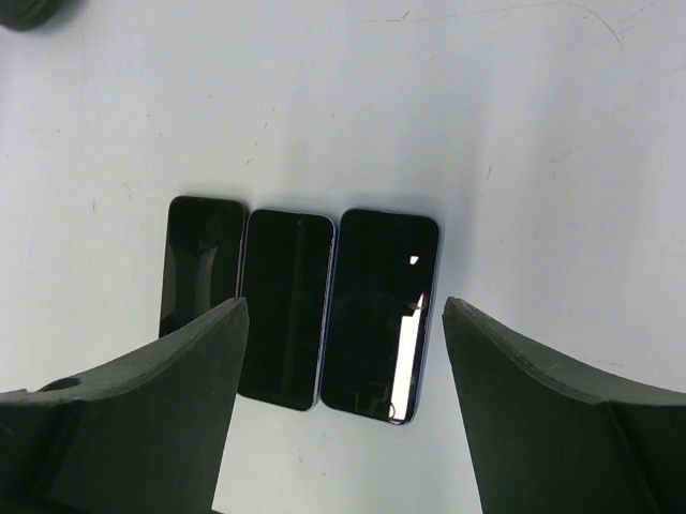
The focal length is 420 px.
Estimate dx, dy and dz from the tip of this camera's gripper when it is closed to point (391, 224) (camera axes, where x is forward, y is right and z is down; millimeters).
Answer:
(137, 31, -41)

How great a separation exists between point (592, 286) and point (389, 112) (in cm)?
17.6

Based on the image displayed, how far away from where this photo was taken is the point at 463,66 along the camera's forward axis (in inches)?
11.09

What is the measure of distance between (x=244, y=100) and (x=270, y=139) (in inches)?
1.57

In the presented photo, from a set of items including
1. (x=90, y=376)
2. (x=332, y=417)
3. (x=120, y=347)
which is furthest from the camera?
(x=120, y=347)

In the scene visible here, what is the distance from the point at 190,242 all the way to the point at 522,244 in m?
0.246

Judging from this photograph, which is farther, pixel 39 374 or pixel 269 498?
pixel 39 374

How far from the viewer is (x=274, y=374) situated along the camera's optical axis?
31.3 centimetres

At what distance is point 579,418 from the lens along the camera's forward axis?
0.205 feet

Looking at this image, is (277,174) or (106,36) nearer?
(277,174)

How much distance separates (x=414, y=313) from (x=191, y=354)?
205 mm

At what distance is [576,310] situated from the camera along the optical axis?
0.263m

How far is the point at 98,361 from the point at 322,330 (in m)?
0.218

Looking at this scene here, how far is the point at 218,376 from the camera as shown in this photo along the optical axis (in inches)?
4.58

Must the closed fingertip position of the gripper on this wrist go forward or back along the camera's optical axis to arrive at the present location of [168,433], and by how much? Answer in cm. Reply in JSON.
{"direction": "back", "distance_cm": 6.4}

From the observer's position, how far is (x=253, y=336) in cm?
31.7

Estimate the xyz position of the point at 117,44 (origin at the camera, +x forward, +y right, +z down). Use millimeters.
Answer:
(361, -201, -188)

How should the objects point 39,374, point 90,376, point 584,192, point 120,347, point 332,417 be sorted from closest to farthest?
point 90,376, point 584,192, point 332,417, point 120,347, point 39,374

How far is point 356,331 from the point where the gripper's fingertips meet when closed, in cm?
15.0

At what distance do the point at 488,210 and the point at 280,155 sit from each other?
0.516 feet

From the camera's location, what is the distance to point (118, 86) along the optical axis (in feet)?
1.183

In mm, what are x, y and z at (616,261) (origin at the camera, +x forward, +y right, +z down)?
(257, 167, 1)

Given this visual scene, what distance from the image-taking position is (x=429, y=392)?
0.950 ft

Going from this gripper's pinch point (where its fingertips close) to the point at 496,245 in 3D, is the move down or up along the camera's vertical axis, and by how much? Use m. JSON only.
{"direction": "up", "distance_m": 0.026}

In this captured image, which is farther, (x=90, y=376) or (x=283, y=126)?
(x=283, y=126)

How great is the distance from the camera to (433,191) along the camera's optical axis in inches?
11.32

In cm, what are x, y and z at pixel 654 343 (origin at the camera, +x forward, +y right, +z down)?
(25.2, 18.6, 5.0)
